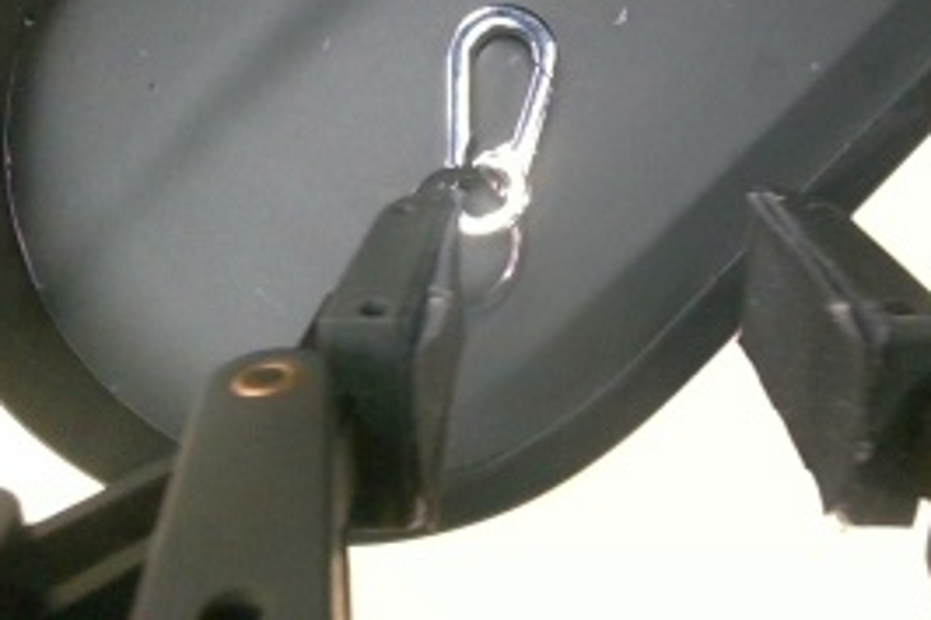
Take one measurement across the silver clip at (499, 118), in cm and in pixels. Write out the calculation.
Real span: about 4.9 cm
Edge pixels: (496, 230), (503, 6)
Span in the image = sqrt((503 - 496)^2 + (230 - 6)^2) = 224 px
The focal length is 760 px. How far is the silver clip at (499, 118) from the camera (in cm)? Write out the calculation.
Distance = focal length * real span / span in the image = 760 * 4.9 / 224 = 16.6 cm
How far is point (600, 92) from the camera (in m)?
0.169
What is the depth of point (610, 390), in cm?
16.3
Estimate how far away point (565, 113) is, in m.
0.168
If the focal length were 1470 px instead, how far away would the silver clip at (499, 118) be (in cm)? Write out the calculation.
Distance = focal length * real span / span in the image = 1470 * 4.9 / 224 = 32.2 cm
